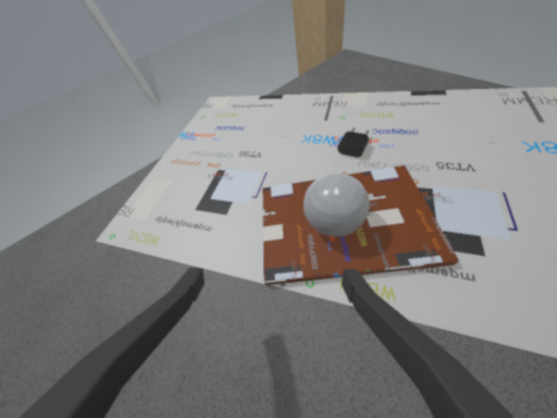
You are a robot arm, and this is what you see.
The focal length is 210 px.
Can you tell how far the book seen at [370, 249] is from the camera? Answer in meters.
0.199 meters, roughly.
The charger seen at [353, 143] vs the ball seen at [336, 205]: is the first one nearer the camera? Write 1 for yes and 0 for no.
0
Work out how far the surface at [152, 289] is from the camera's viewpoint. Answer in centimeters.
The camera is 22.8 centimeters from the surface at [152, 289].
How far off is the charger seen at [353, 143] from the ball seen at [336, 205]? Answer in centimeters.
About 13.8 centimeters apart.
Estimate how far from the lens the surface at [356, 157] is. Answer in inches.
It's roughly 11.0 inches from the lens.
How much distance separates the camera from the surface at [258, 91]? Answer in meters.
It's roughly 2.123 meters from the lens.
